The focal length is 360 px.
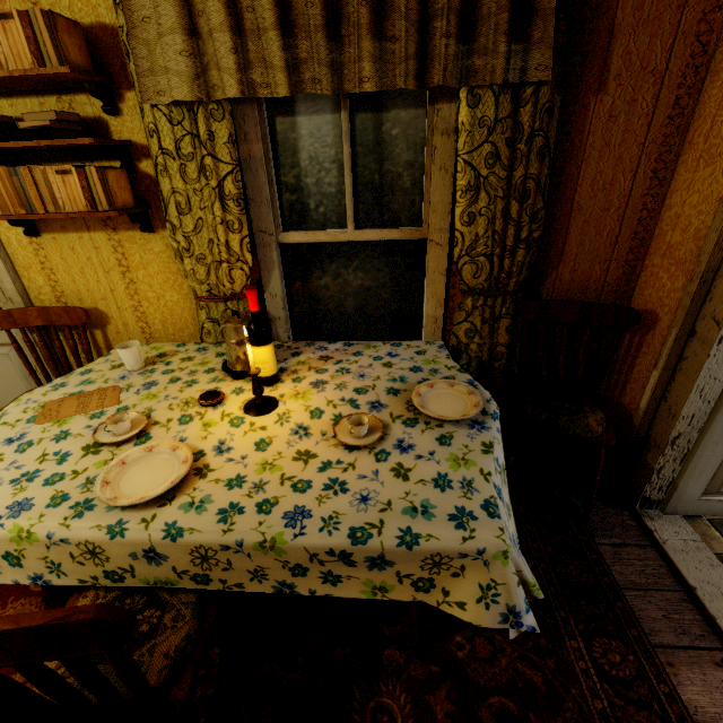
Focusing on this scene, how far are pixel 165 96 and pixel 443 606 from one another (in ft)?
7.26

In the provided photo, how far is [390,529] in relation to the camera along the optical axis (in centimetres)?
103

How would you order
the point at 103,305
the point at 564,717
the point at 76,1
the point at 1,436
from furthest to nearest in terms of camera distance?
1. the point at 103,305
2. the point at 76,1
3. the point at 1,436
4. the point at 564,717

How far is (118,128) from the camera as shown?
1802mm

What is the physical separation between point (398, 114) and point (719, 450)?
226 centimetres

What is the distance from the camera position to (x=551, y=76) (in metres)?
1.47

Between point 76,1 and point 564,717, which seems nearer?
point 564,717

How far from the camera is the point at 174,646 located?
3.38ft

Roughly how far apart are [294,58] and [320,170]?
50 centimetres

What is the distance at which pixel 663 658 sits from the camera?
1458mm

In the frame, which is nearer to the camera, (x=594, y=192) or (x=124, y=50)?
(x=124, y=50)

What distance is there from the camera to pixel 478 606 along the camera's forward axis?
3.33 ft

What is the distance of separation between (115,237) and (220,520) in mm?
1826

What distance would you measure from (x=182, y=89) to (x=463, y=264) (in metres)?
1.47

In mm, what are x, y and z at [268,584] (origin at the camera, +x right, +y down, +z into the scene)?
(-290, 694, 1124)

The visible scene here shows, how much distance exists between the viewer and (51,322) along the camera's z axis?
86.2 inches

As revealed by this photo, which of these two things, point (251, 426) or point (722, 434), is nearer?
point (251, 426)

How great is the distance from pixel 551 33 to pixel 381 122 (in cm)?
75

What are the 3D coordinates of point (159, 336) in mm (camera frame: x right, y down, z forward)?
(-1316, -166, 2359)

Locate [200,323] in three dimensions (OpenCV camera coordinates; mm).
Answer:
(-963, -226, 2162)

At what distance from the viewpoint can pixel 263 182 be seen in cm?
188

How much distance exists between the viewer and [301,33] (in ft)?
4.61

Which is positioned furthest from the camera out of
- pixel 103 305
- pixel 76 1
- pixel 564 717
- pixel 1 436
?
pixel 103 305
